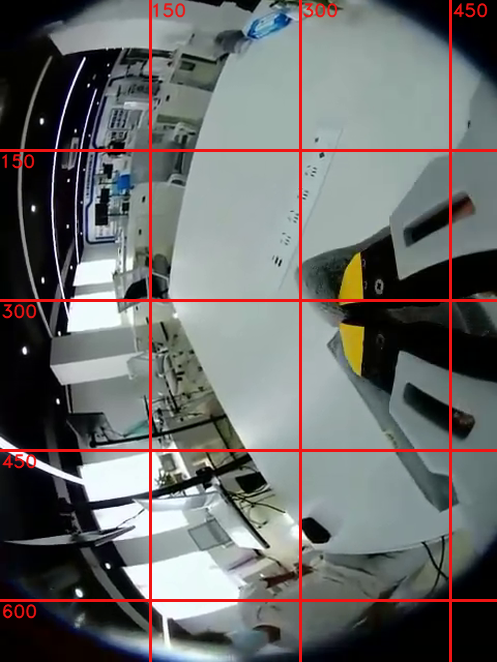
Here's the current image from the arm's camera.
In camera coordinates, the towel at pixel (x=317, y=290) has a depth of 129 millimeters.
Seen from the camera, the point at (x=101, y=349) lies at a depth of 3633 millimeters.
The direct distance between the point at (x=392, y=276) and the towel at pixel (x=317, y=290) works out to 66 millimeters.
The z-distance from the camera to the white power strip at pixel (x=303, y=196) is 295 millimeters.
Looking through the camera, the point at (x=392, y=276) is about 63 millimeters away.
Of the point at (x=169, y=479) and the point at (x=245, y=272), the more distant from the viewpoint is the point at (x=169, y=479).
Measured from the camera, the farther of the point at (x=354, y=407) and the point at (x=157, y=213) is the point at (x=157, y=213).
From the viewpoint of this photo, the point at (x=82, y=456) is 2970 millimeters away.
